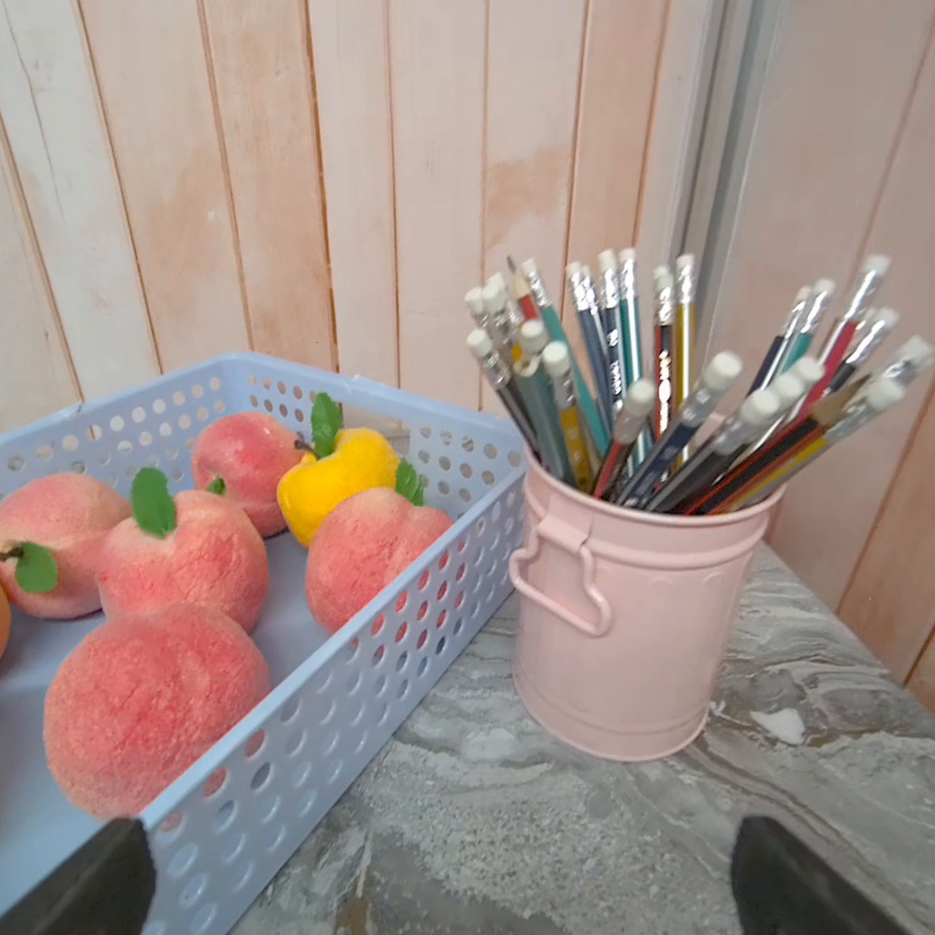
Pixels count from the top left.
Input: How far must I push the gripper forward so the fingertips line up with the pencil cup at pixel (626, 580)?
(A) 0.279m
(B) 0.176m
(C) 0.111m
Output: C
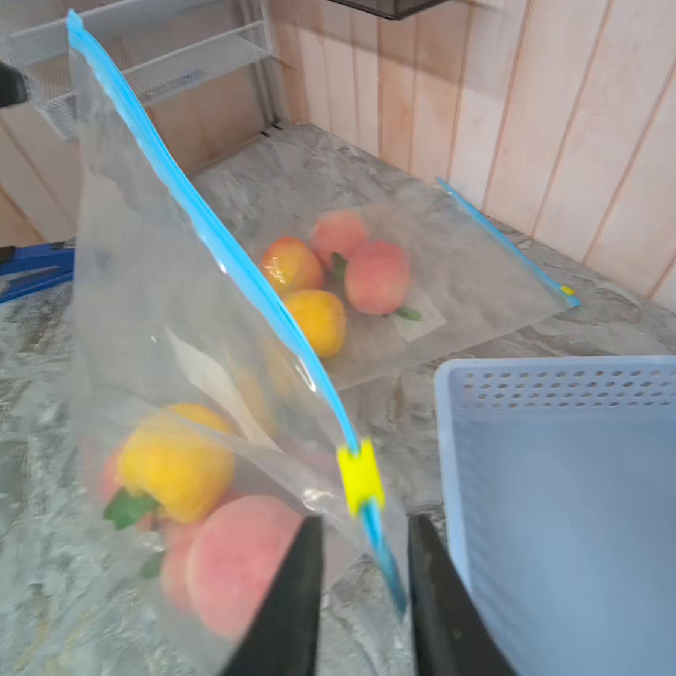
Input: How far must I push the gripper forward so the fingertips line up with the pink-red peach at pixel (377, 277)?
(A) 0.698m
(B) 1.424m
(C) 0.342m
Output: C
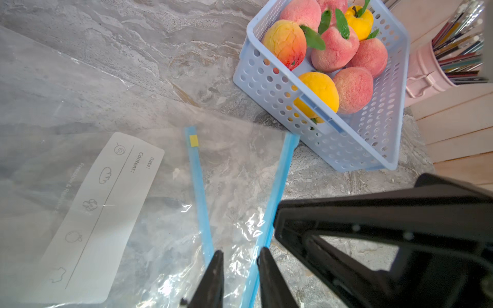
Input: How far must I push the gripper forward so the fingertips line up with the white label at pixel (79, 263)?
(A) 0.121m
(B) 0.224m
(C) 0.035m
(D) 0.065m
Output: C
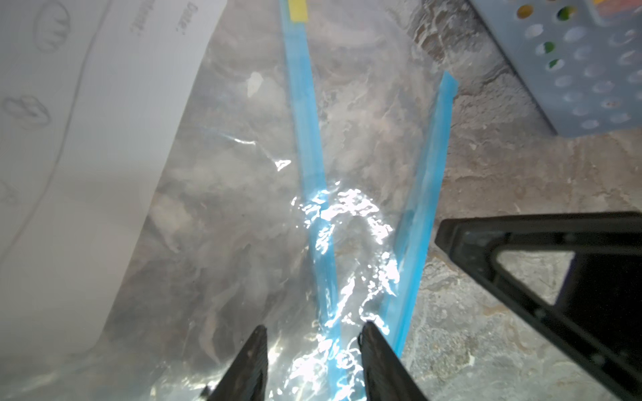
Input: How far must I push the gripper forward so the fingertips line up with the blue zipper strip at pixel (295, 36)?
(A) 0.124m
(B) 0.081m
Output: B
